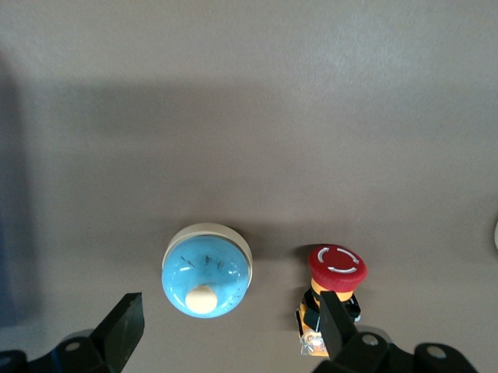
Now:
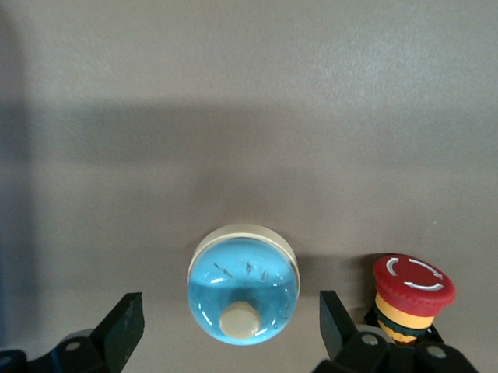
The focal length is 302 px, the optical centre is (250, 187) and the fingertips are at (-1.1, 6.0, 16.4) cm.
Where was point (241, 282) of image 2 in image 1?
[201, 270]
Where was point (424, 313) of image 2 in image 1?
[344, 290]
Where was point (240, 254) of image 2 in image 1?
[201, 249]
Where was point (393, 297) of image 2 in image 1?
[320, 279]
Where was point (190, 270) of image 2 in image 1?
[164, 260]
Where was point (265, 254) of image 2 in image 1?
[221, 248]
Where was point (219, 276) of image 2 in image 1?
[185, 265]
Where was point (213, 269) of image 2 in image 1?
[180, 260]
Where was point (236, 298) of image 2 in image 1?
[198, 282]
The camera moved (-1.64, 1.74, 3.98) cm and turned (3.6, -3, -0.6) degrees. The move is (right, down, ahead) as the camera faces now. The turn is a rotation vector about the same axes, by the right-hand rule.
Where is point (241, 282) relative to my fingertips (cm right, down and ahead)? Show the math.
In image 1: (201, 270)
Lens distortion: small
Without the rotation = (201, 270) rotated by (-3.6, 3, 0.6) degrees = (215, 290)
Shift in x = 215 - 241 = -26 px
Pixels from centre = 215 - 250 = -35 px
Depth = (focal length * move right - pixels from centre * move ahead) / shift = (302 * (-1.64) - (-35) * 3.98) / (-26) = (-495.28 - (-139.3)) / (-26) = -355.98 / (-26) = 13.7 cm
Right of the camera = (x - centre x) * depth / focal length = (241 - 250) * 13.7 / 302 = -0.4 cm
Down from the camera = (y - centre y) * depth / focal length = (282 - 187) * 13.7 / 302 = 4.3 cm
Offset = (right, down, depth) - fingertips = (-0.4, 4.3, 13.7) - (-1.1, 6.0, 16.4) = (0.7, -1.7, -2.7) cm
Between the fingers? no
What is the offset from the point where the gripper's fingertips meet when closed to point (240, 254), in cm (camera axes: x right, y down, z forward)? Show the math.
In image 1: (201, 249)
Lens distortion: small
Without the rotation = (201, 249) rotated by (-3.6, 3, 0.6) degrees = (216, 268)
Shift in x = 216 - 240 = -24 px
Pixels from centre = 216 - 250 = -34 px
Depth = (focal length * move right - pixels from centre * move ahead) / shift = (302 * (-1.64) - (-34) * 3.98) / (-24) = (-495.28 - (-135.32)) / (-24) = -359.96 / (-24) = 15.0 cm
Right of the camera = (x - centre x) * depth / focal length = (240 - 250) * 15.0 / 302 = -0.5 cm
Down from the camera = (y - centre y) * depth / focal length = (254 - 187) * 15.0 / 302 = 3.3 cm
Offset = (right, down, depth) - fingertips = (-0.5, 3.3, 15.0) - (-1.1, 6.0, 16.4) = (0.6, -2.7, -1.4) cm
Between the fingers? no
